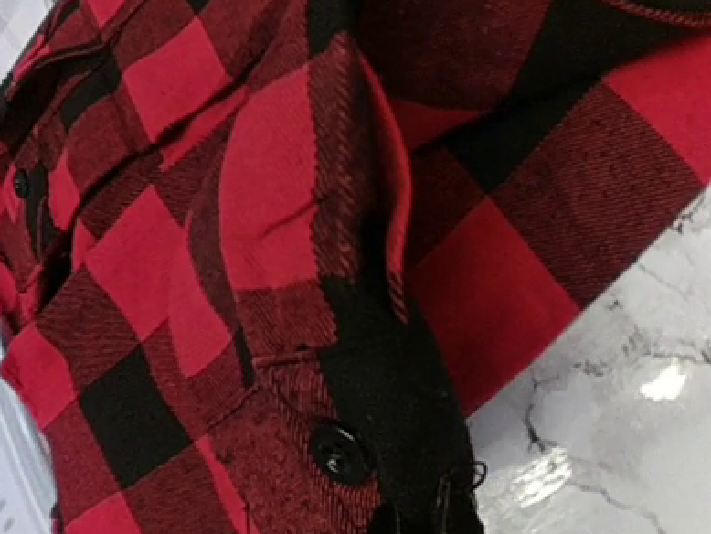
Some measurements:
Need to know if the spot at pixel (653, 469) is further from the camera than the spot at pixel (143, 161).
No
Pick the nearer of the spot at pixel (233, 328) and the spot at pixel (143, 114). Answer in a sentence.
When the spot at pixel (233, 328) and the spot at pixel (143, 114) are compared by distance to the camera, the closer is the spot at pixel (233, 328).
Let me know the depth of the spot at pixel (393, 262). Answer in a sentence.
The camera is separated from the spot at pixel (393, 262) by 9.4 cm.
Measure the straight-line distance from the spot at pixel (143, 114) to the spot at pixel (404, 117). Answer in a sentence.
Taking depth into account, the spot at pixel (143, 114) and the spot at pixel (404, 117) are 10.5 cm apart.
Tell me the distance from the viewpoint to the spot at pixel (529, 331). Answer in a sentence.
The spot at pixel (529, 331) is at a depth of 13.8 cm.
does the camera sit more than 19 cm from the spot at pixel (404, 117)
No
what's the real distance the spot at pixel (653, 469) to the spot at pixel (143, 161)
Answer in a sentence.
The direct distance between the spot at pixel (653, 469) and the spot at pixel (143, 161) works out to 18.0 cm.
